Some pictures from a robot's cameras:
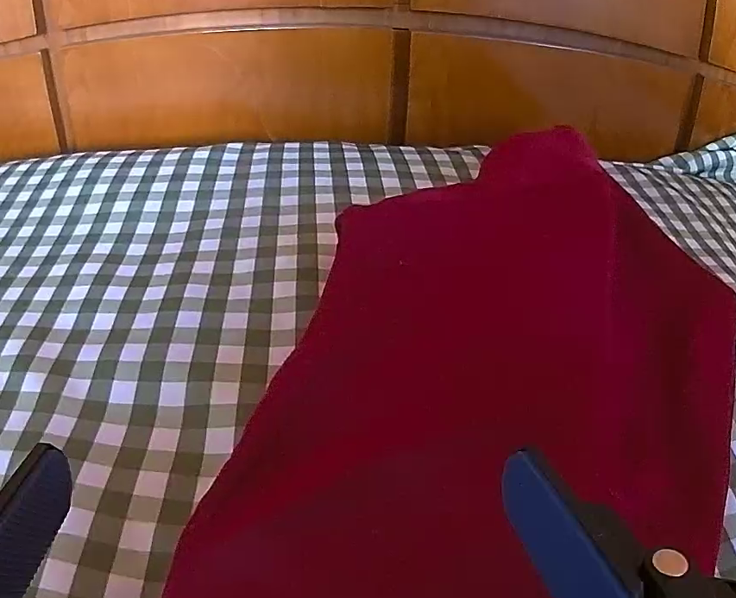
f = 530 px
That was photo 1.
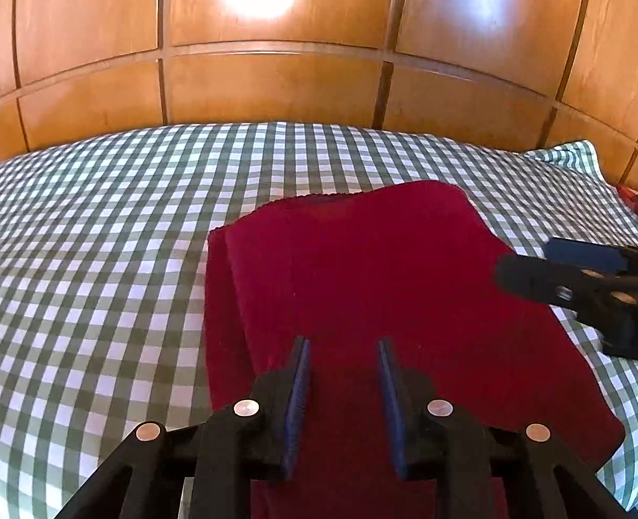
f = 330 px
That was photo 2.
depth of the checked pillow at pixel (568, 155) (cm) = 57.0
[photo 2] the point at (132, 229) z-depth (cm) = 29.5
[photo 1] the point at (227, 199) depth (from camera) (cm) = 42.0
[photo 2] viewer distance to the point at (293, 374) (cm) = 9.5
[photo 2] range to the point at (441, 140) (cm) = 52.4
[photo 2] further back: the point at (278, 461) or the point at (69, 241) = point at (69, 241)
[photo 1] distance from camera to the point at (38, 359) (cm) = 26.2
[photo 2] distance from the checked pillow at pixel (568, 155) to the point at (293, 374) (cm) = 80.1
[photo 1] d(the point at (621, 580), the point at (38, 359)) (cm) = 29.9
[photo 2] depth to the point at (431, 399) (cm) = 8.1
